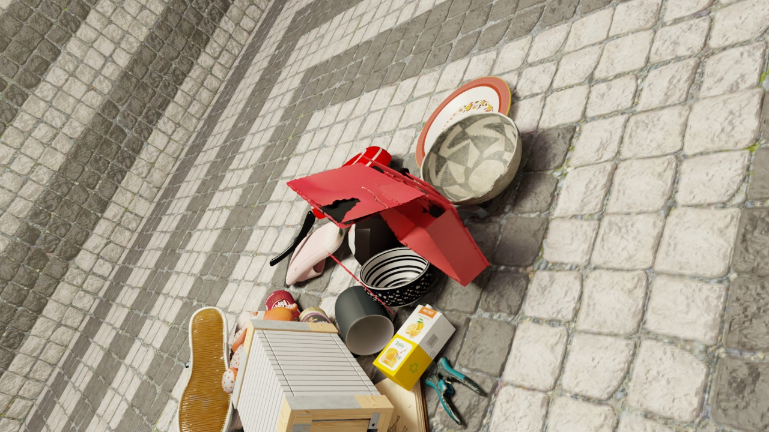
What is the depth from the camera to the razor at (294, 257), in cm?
130.6
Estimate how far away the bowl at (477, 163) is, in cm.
92.3
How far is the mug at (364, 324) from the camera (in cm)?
94.7
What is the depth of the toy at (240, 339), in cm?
103.9
